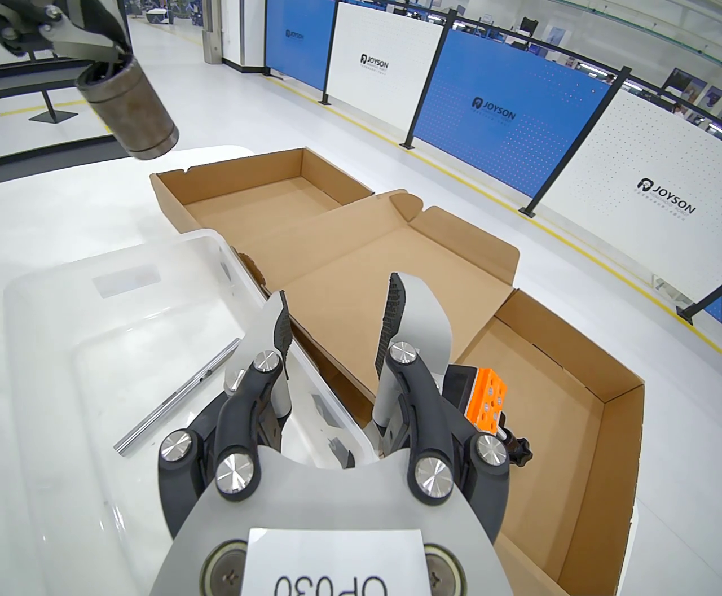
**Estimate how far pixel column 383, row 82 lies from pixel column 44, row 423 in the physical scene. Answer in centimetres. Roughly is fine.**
About 335 centimeters

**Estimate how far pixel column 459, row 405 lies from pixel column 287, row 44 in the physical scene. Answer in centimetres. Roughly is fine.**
About 444 centimeters

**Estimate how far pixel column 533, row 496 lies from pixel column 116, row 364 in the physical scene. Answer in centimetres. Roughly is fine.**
About 47 centimeters

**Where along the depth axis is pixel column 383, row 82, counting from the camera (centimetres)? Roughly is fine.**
About 263 centimeters

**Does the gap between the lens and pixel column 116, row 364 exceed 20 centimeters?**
Yes

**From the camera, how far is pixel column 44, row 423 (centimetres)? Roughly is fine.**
About 25 centimeters

